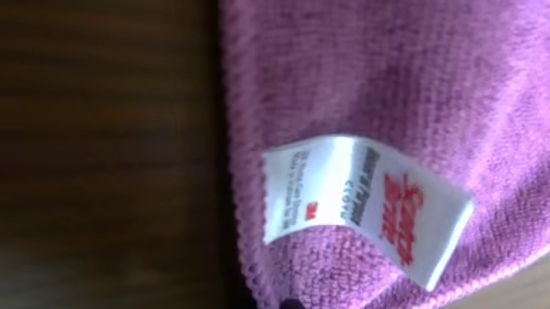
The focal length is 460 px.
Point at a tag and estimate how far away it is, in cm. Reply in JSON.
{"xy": [344, 182], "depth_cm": 9.2}
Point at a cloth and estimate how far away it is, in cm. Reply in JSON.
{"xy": [483, 33], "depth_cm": 9.5}
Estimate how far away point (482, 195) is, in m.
0.120
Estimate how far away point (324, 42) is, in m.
0.079
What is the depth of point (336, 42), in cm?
8.1
